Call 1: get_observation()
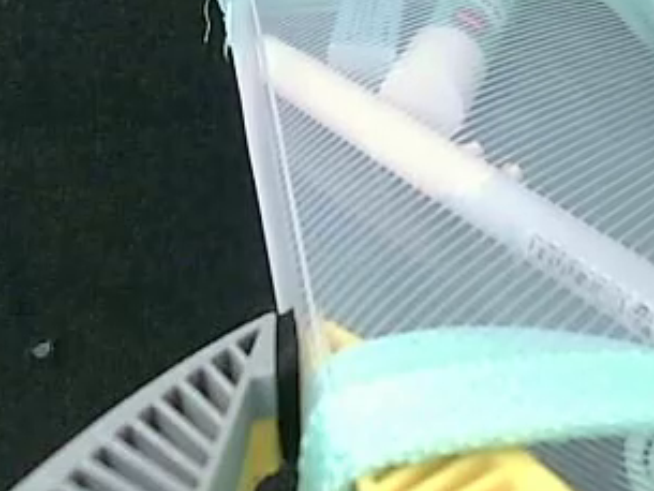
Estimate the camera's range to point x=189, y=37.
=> The camera is 28.6 cm from point x=189, y=37.
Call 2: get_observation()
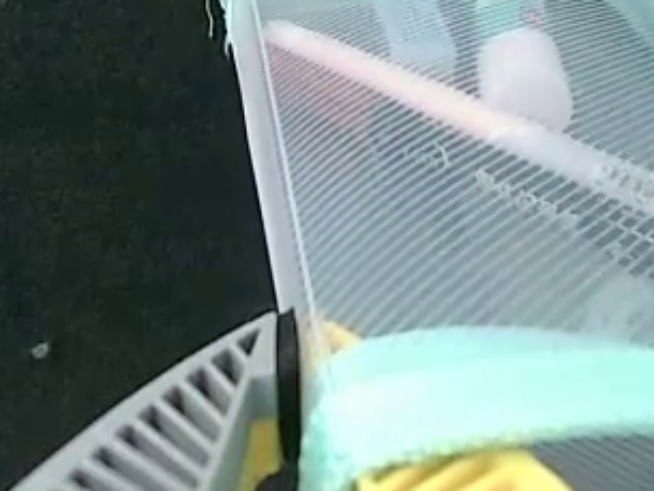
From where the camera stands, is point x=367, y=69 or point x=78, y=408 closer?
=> Going with point x=367, y=69.
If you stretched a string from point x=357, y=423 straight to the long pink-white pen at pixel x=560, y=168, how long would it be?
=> I'd say 12.9 cm.
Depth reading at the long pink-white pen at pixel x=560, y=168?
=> 21.8 cm from the camera.
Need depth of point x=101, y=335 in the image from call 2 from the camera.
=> Estimated at 26.6 cm.
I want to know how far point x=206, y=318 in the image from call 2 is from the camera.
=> Maybe 26.9 cm.
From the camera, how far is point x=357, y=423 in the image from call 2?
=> That's 10.4 cm.
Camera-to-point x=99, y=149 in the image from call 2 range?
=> Maybe 27.7 cm.
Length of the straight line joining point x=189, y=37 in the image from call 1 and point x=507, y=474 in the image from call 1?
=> I'd say 21.5 cm.
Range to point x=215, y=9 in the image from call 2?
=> It's 28.8 cm away.
